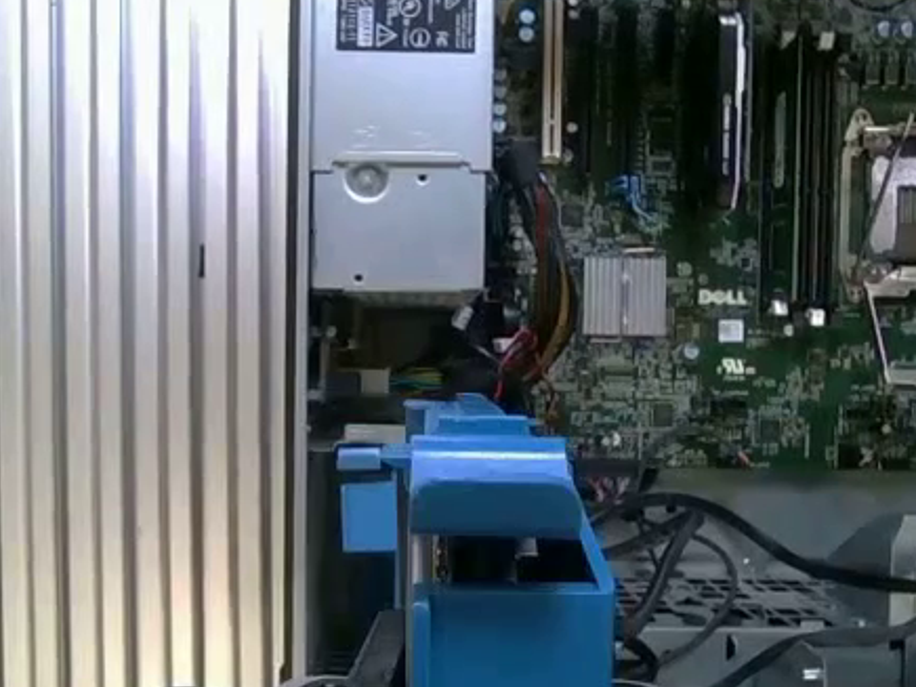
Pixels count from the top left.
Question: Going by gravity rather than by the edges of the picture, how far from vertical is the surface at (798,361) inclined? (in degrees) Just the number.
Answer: 87

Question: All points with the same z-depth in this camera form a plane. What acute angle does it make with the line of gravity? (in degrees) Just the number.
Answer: 84

